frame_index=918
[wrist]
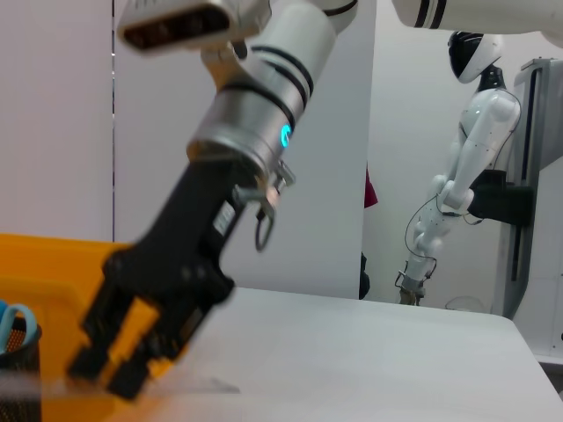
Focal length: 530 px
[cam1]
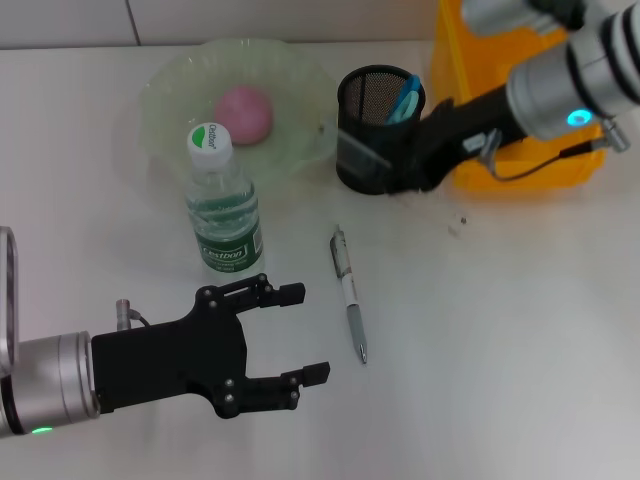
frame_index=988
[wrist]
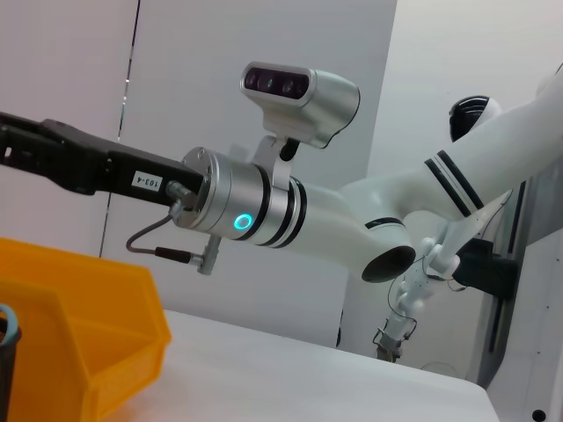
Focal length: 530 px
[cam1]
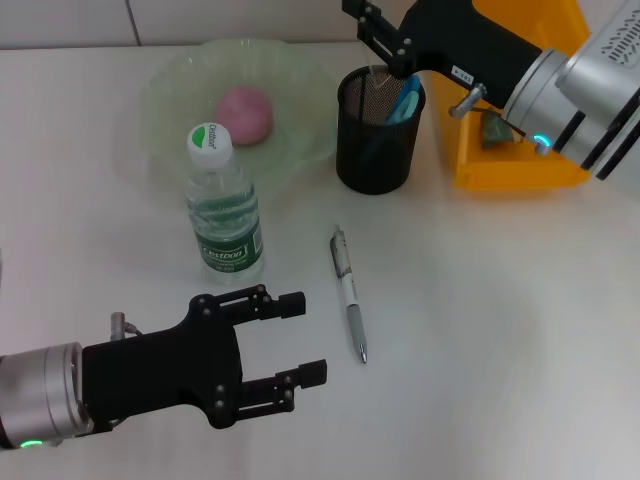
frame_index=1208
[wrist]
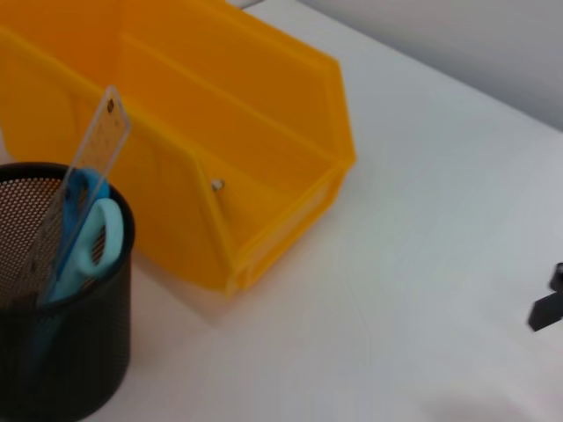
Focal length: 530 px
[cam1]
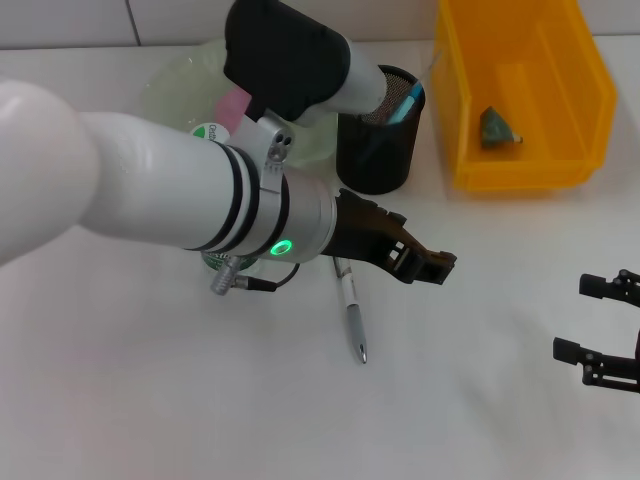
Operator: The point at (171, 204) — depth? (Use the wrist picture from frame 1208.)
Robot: That's 0.29 m.
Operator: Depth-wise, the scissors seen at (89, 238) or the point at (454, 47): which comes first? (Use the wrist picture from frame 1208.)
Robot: That would be the scissors seen at (89, 238).
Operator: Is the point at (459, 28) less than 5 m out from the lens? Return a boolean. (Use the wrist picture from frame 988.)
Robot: true
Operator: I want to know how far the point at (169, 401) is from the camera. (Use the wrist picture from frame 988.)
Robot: The depth is 0.51 m.
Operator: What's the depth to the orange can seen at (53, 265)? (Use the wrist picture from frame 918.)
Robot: Close to 0.52 m.
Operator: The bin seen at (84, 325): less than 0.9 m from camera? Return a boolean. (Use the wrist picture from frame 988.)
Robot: true
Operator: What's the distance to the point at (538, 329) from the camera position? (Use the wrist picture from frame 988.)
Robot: Estimated at 1.85 m.
